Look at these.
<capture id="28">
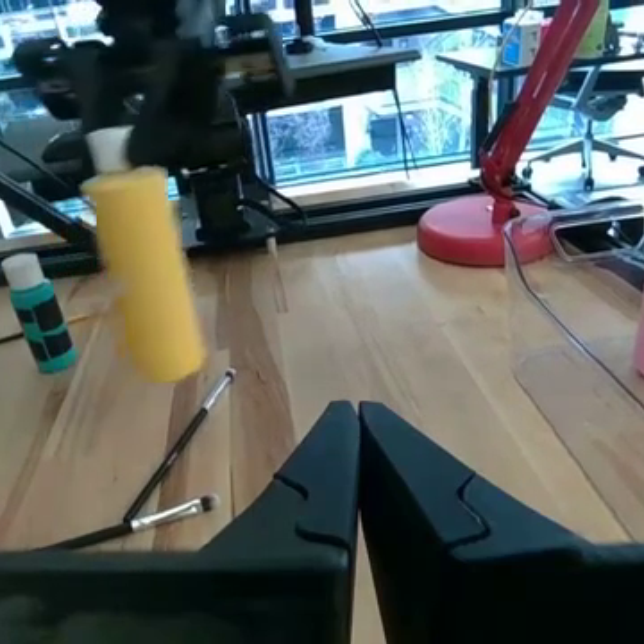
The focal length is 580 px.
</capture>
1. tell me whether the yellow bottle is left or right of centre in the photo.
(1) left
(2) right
1
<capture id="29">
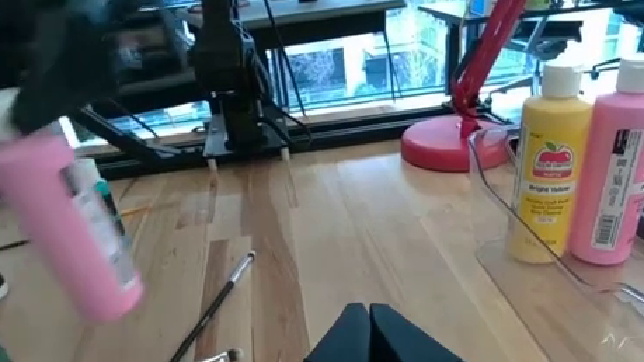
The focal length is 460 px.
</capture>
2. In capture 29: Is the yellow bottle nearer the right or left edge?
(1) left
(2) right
2
